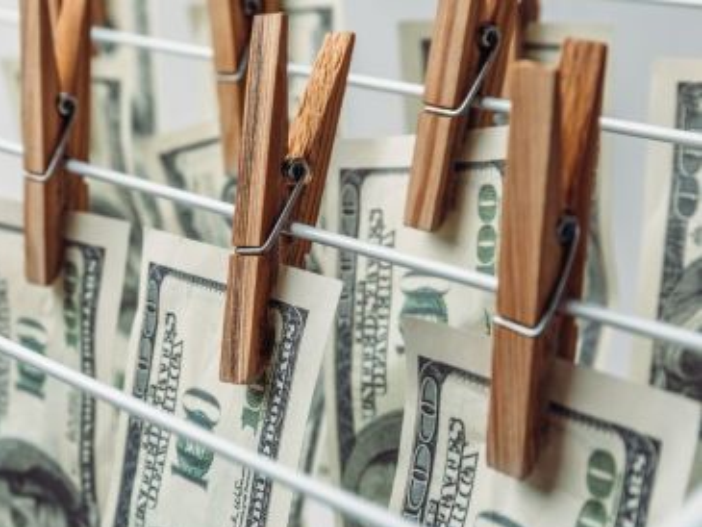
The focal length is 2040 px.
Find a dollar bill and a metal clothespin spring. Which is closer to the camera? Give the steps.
Dollar bill: pixel (399, 289), depth ≈ 44.9 cm
Metal clothespin spring: pixel (562, 281), depth ≈ 36.2 cm
Compare the depths: 36.2 < 44.9
Closer: metal clothespin spring
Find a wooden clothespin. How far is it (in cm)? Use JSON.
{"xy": [539, 239], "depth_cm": 35.3}
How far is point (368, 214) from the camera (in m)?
0.44
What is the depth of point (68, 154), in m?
0.46
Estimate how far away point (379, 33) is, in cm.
63.6
